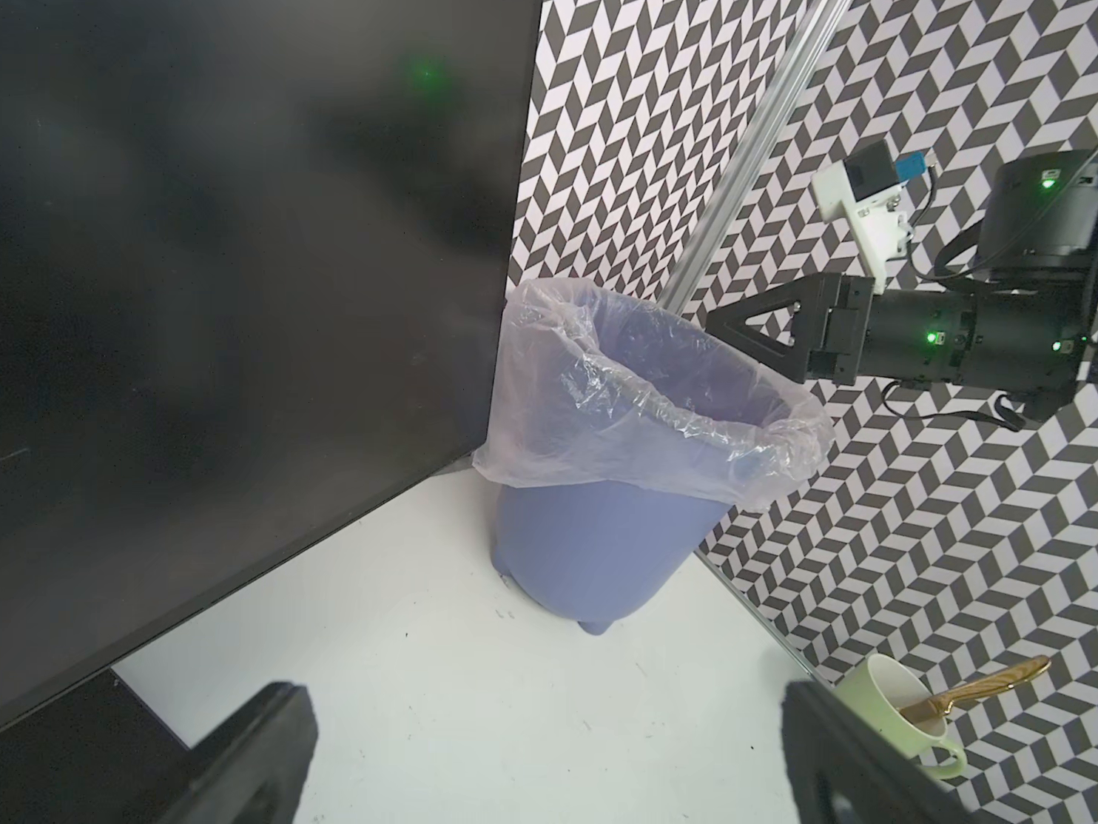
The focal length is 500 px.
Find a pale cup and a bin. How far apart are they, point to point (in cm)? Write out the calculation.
Pale cup: at (888, 714), depth ≈ 48.1 cm
Bin: at (587, 550), depth ≈ 45.0 cm
Gap in the image plane ≈ 33.5 cm
Depth gap = 48.1 - 45.0 = 3.1 cm
Straight-line distance = sqrt(gap in the image plane^2 + depth gap^2) = sqrt(33.5^2 + 3.1^2) = 33.6 cm
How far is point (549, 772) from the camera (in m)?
0.406
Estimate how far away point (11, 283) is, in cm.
12.3
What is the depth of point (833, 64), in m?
0.632
